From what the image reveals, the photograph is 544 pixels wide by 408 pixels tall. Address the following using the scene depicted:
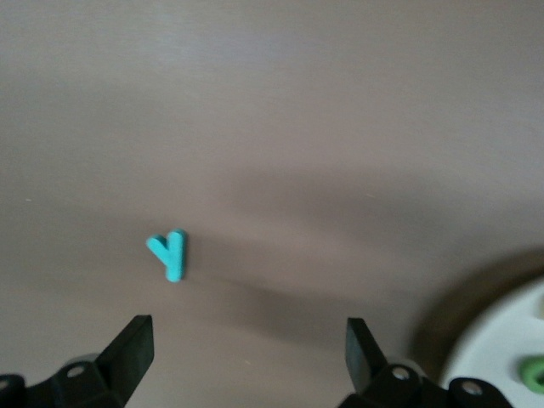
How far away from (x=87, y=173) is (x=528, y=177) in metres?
0.27

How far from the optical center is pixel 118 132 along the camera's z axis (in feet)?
0.66

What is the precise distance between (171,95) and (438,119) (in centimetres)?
15.6

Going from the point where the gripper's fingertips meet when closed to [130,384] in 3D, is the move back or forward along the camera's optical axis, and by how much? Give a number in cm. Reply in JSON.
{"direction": "back", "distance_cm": 3.7}

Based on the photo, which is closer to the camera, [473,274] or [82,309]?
[473,274]

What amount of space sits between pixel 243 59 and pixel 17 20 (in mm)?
134

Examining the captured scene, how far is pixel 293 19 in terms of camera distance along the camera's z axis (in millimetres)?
180

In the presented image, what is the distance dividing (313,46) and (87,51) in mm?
131

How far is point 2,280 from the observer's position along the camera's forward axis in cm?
23.3

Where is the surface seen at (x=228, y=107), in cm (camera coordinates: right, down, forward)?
(-2.7, -5.8, 19.4)

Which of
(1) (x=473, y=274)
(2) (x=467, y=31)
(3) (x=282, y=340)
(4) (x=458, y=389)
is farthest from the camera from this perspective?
(3) (x=282, y=340)

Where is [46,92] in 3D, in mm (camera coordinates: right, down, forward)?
(-139, -69, 199)

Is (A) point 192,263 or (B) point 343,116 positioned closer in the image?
(B) point 343,116

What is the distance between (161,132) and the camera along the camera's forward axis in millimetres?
200

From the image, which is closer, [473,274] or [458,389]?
[458,389]

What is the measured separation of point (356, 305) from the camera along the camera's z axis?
0.22 meters

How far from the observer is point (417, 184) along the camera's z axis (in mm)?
198

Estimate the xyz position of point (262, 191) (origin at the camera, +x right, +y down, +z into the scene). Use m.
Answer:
(-0.007, -0.008, 0.205)

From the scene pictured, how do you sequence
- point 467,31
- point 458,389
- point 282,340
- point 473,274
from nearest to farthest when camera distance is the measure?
point 458,389, point 467,31, point 473,274, point 282,340

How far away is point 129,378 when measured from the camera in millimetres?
125

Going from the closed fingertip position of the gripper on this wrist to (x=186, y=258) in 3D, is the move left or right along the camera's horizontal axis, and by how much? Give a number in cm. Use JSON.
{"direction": "left", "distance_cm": 4.8}

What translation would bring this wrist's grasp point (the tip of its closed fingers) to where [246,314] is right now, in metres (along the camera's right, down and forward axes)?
(-0.009, 0.016, 0.063)

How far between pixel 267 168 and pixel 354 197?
56mm

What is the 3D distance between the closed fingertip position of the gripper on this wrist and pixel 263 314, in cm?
6.4

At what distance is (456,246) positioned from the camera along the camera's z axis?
0.20 meters

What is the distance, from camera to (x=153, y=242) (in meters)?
0.21

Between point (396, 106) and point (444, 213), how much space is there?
72 millimetres
